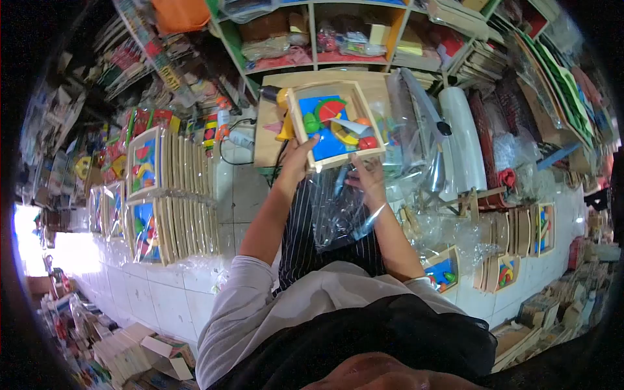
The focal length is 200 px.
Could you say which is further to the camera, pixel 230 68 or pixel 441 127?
pixel 230 68

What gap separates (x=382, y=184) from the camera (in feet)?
1.446

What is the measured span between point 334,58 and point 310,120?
38.5cm

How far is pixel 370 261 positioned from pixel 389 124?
0.457 meters

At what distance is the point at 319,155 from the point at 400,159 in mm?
303

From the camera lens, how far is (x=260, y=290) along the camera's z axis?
0.963ft

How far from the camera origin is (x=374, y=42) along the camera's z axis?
59.4cm

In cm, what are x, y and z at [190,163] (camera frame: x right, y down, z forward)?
(-56.2, -14.1, 71.4)

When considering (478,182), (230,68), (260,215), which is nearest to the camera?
(260,215)

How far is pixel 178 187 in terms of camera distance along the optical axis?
2.036 ft

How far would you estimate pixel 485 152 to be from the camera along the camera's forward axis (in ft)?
2.351

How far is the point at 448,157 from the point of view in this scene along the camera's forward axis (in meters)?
0.740

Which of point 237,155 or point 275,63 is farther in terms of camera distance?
point 237,155

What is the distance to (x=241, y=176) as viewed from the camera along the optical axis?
991 millimetres

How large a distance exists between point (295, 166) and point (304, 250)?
228mm

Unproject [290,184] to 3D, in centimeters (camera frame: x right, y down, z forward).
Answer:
(-6.8, -2.7, 43.3)

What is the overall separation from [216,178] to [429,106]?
3.315 feet

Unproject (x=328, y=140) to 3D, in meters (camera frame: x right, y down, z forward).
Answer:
(0.019, -0.148, 0.510)

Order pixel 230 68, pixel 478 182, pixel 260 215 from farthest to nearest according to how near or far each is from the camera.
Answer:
pixel 230 68
pixel 478 182
pixel 260 215

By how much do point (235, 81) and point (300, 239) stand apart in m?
0.981

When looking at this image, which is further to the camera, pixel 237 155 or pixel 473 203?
pixel 237 155

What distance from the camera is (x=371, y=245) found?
517 millimetres

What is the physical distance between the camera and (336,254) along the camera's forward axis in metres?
0.542
